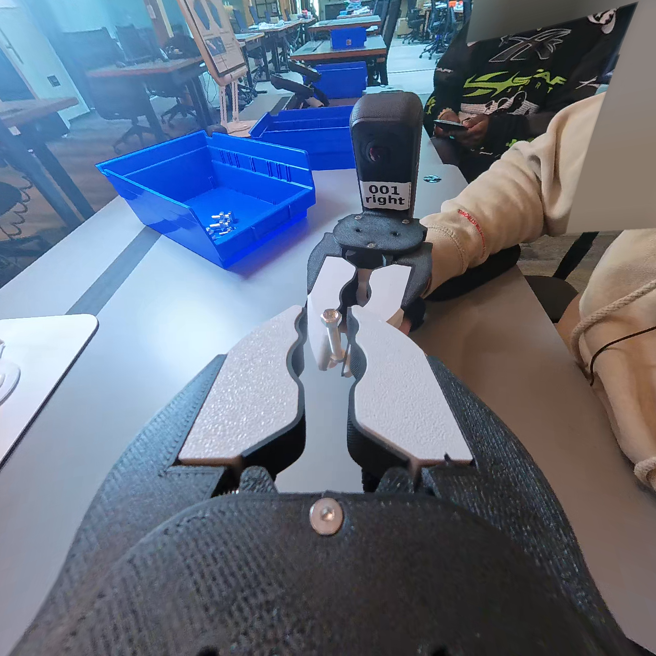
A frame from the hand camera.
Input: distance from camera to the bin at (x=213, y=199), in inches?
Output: 22.6 inches
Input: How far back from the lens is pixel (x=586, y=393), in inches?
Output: 9.9 inches
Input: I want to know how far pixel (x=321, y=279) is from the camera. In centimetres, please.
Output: 20.1 centimetres
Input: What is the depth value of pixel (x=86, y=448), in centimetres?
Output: 25.0 centimetres
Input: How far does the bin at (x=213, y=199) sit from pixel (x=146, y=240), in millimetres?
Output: 167 millimetres
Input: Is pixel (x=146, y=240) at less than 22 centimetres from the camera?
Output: No
